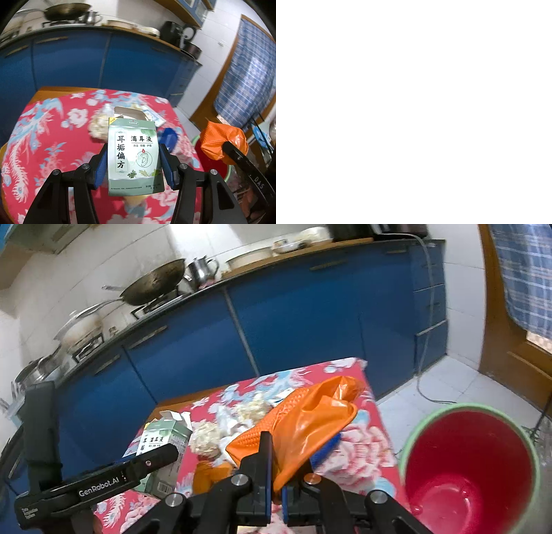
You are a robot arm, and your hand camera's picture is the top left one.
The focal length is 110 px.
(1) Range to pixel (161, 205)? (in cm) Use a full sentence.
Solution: Pixel (161, 205) lies at roughly 16cm from the camera.
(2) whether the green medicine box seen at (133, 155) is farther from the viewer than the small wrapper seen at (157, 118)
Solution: Nope
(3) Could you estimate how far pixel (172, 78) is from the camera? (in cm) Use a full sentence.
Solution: Pixel (172, 78) lies at roughly 98cm from the camera.
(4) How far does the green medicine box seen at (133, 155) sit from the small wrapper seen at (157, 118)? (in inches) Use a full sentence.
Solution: The Euclidean distance from the small wrapper seen at (157, 118) to the green medicine box seen at (133, 155) measures 9in.
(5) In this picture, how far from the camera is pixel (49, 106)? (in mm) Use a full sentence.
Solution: From the lens, pixel (49, 106) is about 254mm away.
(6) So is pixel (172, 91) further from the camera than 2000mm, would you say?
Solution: Nope
